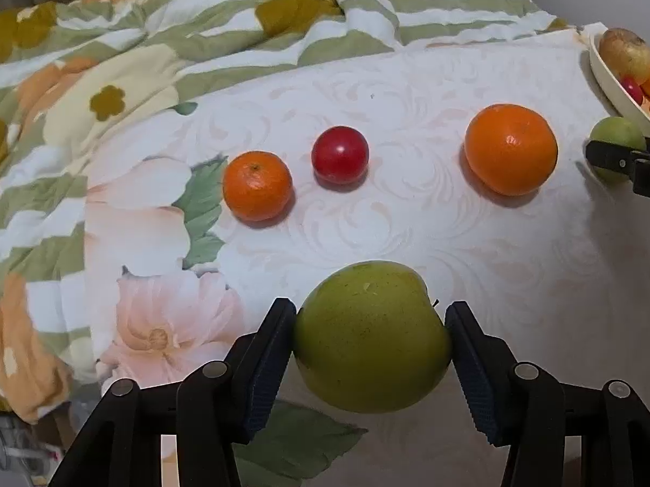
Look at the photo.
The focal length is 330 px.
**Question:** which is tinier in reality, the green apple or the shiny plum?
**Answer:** the shiny plum

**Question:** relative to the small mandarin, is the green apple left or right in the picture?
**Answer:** right

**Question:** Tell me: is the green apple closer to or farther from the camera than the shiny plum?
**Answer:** closer

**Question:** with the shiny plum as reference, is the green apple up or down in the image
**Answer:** down

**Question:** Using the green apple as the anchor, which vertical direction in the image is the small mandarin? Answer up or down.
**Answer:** up

